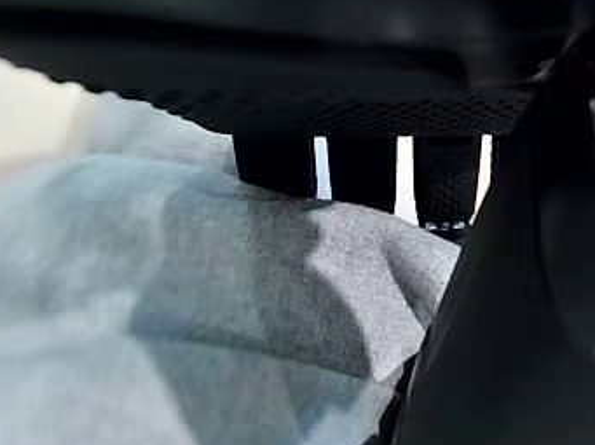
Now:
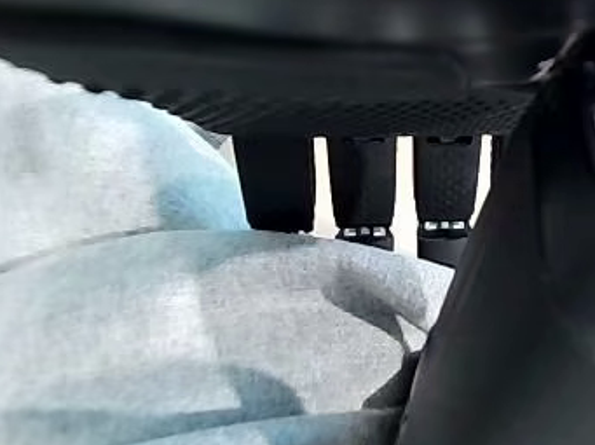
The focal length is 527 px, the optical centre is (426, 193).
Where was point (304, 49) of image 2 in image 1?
on the gripper
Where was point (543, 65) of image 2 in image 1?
on the gripper
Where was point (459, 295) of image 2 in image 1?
on the gripper
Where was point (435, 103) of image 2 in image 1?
on the gripper
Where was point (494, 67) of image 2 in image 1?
on the gripper
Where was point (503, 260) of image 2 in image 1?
on the gripper
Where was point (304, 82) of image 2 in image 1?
on the gripper
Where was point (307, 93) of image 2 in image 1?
on the gripper
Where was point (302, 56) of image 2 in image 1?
on the gripper
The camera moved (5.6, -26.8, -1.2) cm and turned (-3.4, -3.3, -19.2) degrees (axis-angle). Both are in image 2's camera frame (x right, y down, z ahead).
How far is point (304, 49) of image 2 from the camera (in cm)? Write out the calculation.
In image 1: it moves with the camera, so can't triangulate
Estimated depth ≈ 6.1 cm
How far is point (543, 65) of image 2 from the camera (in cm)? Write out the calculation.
In image 1: it moves with the camera, so can't triangulate
Estimated depth ≈ 6.6 cm
